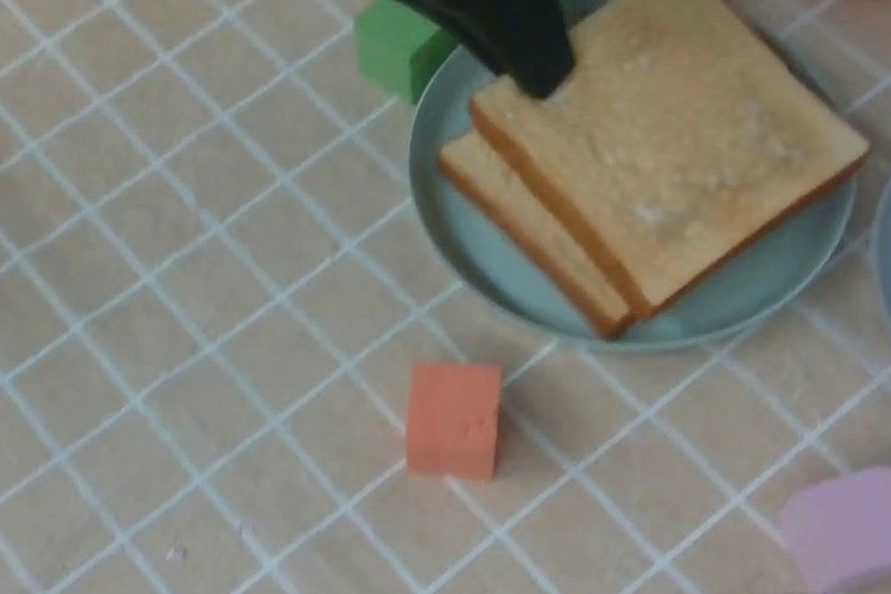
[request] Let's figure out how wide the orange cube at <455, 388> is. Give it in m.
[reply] Roughly 0.034 metres
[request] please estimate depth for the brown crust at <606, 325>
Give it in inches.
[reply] Roughly 17.6 inches
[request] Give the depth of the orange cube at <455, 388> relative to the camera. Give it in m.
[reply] Roughly 0.422 metres
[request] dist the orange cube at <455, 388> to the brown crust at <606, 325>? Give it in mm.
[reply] Roughly 73 millimetres
